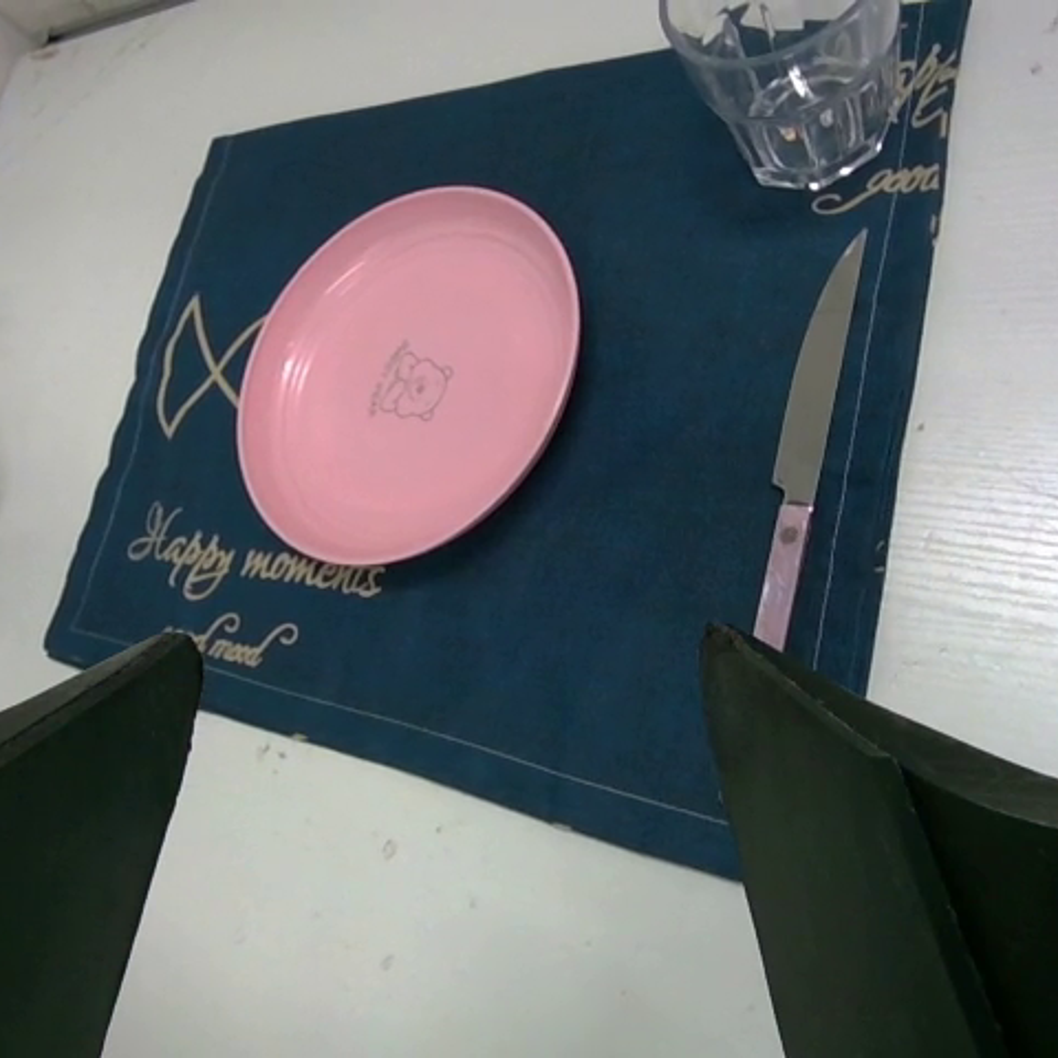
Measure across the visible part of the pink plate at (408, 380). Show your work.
Actual size ~ 19.7 cm
Edges: (265, 521), (552, 234)
Apparent size = sqrt((552 - 265)**2 + (521 - 234)**2) = 406 px
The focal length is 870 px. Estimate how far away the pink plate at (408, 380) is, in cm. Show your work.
Depth = focal length * actual size / apparent size = 870 * 19.7 / 406 = 42.2 cm
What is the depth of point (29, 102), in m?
0.767
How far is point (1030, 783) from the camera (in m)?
0.080
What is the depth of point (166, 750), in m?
0.133
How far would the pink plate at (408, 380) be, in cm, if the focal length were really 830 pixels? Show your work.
Depth = focal length * actual size / apparent size = 830 * 19.7 / 406 = 40.3 cm
